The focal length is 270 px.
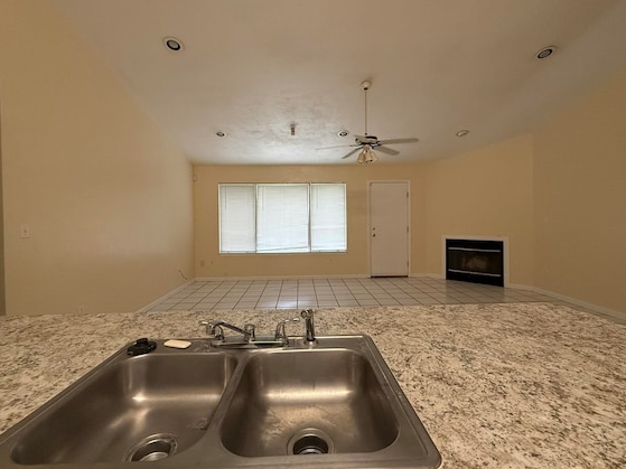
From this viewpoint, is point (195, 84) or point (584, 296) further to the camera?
point (584, 296)

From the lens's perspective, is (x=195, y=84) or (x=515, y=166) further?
(x=515, y=166)

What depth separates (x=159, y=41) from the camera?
2506 millimetres

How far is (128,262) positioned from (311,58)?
3150 mm

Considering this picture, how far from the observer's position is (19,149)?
204 centimetres

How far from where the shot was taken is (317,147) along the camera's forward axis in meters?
4.73

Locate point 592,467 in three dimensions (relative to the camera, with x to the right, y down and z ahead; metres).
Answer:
(0.45, 0.37, 0.45)

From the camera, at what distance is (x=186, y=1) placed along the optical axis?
216 cm

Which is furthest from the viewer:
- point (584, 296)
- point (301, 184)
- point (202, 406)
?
point (301, 184)

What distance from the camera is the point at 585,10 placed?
7.63 ft

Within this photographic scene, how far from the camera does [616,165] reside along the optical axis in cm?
321

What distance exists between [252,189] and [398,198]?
3.16 m

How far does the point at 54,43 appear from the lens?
2228mm

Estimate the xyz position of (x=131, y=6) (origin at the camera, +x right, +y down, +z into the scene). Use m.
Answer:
(-1.55, -1.96, 2.20)

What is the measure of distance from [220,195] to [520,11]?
525 centimetres

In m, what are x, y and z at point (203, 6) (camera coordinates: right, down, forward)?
(-0.94, -1.96, 2.20)

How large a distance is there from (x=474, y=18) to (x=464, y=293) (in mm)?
3863

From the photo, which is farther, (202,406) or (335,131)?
(335,131)

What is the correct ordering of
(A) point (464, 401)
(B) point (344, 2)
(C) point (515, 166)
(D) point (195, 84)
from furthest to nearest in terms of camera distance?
(C) point (515, 166) > (D) point (195, 84) > (B) point (344, 2) > (A) point (464, 401)

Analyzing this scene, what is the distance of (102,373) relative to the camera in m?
0.81

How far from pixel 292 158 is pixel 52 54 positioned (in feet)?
11.8

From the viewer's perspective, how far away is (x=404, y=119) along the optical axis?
3.90 metres

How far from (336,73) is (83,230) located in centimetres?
306
